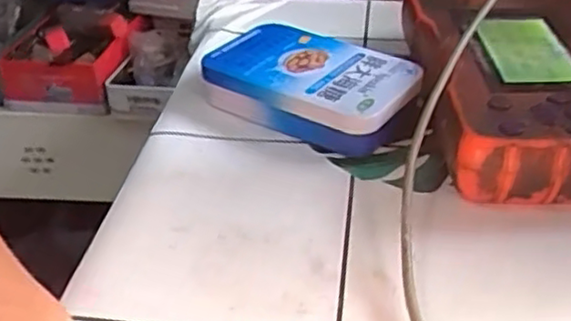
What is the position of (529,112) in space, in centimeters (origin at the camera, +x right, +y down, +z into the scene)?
(10.2, -2.0, 28.6)

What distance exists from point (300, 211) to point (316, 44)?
10.9 centimetres

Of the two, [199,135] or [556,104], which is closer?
[556,104]

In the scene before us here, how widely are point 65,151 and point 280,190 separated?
417 mm

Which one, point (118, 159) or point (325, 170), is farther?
point (118, 159)

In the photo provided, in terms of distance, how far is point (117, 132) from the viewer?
634 millimetres

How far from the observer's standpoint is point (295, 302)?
251mm

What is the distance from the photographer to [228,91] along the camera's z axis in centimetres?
35.4

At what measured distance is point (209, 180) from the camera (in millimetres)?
315

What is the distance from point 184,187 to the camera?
1.021ft

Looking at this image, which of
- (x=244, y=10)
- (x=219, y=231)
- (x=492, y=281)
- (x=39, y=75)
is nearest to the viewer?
(x=492, y=281)

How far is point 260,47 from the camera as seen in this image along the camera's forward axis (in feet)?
1.202

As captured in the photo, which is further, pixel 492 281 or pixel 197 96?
pixel 197 96

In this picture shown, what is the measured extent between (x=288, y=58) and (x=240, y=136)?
0.151 feet

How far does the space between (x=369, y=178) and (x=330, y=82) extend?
52mm

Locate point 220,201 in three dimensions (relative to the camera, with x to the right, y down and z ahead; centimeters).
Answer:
(-2.8, 1.8, 29.9)

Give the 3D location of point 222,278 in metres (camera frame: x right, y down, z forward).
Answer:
(-0.024, 0.044, 0.263)

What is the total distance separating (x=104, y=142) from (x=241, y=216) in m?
0.389

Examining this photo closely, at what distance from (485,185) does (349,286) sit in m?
0.072

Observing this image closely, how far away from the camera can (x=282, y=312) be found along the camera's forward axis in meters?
0.247

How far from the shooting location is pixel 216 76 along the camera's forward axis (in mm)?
348

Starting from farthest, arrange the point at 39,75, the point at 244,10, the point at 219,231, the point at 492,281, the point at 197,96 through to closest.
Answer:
the point at 39,75 > the point at 244,10 > the point at 197,96 > the point at 219,231 > the point at 492,281

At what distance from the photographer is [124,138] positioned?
2.091 feet
